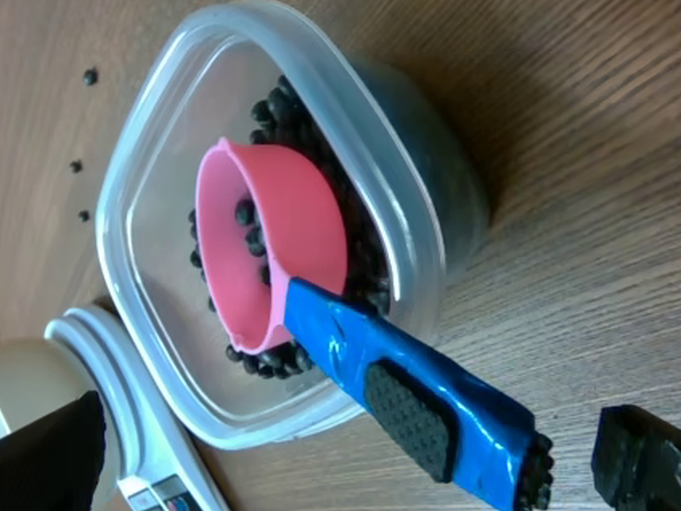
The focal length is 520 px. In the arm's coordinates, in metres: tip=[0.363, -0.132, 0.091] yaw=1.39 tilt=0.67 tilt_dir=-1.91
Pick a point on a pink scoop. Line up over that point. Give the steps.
Pink scoop: at (264, 172)
Spot straight below the gripper: (398, 392)
Offset right in the picture ≈ -0.073 m
Offset up in the picture ≈ 0.030 m
Picture right, in the arm's axes = (cos(yaw), sin(yaw)) = (cos(1.39), sin(1.39)) = (0.180, 0.984)
Picture up, in the arm's axes = (-sin(yaw), cos(yaw)) = (-0.984, 0.180)
Move = offset right × picture right + offset up × picture up = -0.073 × (0.180, 0.984) + 0.030 × (-0.984, 0.180) = (-0.043, -0.066) m
Target = tip + move = (0.363, -0.132) + (-0.043, -0.066) = (0.320, -0.198) m
Distance to move = √((-0.043)² + (-0.066)²) = 0.079 m
Lined up before the move (within 0.02 m)? 0.079 ≥ 0.02, so no
